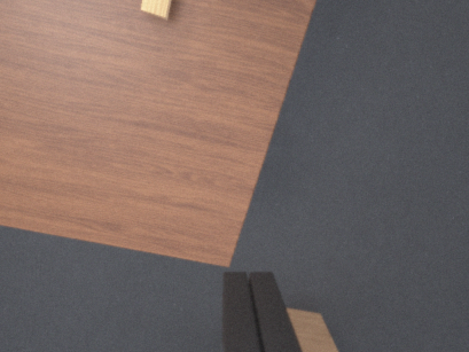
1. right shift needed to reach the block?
no
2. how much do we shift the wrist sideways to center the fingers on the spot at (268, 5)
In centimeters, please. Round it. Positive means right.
6
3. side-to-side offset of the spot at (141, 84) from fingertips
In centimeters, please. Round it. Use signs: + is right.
-9
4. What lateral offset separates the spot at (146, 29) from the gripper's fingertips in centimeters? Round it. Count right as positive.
-8
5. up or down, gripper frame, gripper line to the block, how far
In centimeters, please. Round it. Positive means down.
-12
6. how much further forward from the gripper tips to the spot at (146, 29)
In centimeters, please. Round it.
32
